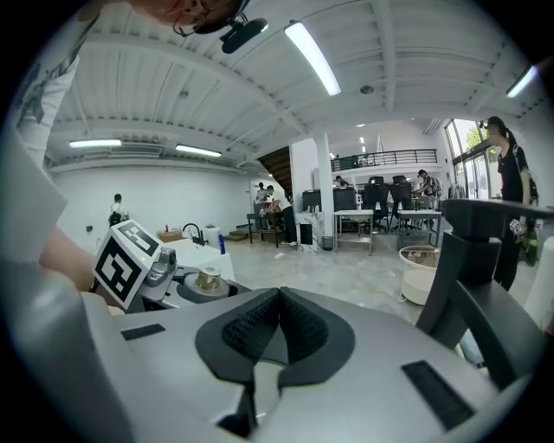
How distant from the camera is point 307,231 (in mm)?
2811

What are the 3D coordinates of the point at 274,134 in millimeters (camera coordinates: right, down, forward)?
(-111, -2452, 3330)

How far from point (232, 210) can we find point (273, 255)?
3370mm

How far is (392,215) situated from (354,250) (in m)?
1.369

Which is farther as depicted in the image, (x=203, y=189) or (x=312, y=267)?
(x=203, y=189)

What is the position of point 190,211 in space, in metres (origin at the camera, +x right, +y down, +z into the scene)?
(-3.157, -0.328, 4.142)

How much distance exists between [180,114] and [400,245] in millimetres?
5316

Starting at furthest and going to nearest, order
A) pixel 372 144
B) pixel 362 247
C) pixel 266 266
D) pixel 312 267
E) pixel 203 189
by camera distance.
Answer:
pixel 372 144 → pixel 203 189 → pixel 362 247 → pixel 266 266 → pixel 312 267

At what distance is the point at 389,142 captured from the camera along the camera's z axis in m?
5.769

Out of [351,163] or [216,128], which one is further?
[351,163]

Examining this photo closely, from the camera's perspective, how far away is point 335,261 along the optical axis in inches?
91.21

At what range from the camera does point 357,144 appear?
7.059 metres

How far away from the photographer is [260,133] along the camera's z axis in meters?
3.241

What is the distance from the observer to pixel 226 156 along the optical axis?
3.951 metres

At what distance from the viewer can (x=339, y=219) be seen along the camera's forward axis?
2.891 meters

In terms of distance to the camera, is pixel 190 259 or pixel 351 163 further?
pixel 351 163

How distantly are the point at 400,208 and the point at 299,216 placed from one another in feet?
7.253

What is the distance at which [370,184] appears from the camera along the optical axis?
2440 millimetres

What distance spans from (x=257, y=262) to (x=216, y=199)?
3462 millimetres

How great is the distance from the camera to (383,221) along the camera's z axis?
2.939 meters

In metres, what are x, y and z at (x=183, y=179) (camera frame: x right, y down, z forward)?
(-3.332, -1.439, 3.866)

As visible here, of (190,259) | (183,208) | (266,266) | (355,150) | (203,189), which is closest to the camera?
(190,259)

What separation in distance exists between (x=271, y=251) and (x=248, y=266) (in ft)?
2.901
